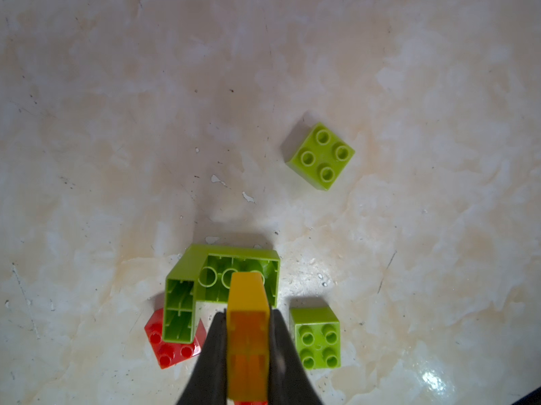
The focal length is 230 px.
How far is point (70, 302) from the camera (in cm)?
17.7
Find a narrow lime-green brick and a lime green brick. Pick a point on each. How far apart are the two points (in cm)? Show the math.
Narrow lime-green brick: at (323, 155), depth ≈ 15.3 cm
Lime green brick: at (197, 280), depth ≈ 11.5 cm
Gap in the image plane ≈ 10.1 cm
Depth gap = 15.3 - 11.5 = 3.8 cm
Straight-line distance = √(gap in the image plane² + depth gap²) = √(10.1² + 3.8²) = 10.8 cm
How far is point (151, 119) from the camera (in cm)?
17.0
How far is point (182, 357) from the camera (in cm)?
15.9
